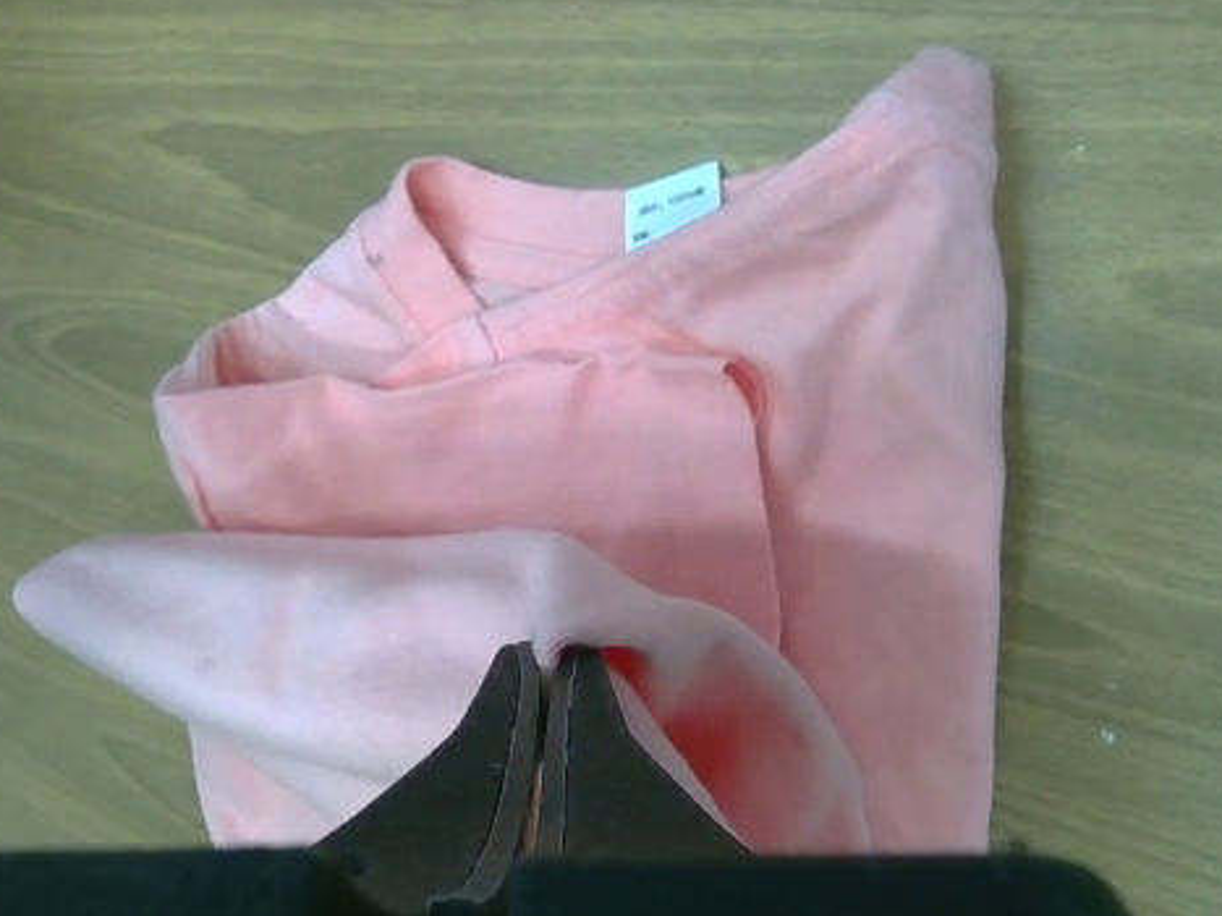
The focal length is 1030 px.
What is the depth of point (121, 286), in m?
0.351
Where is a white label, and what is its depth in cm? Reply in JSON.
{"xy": [679, 200], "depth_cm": 24.3}
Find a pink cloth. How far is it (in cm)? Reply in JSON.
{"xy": [749, 404], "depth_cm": 23.3}
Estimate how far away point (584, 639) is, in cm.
14.3
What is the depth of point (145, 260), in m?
0.344
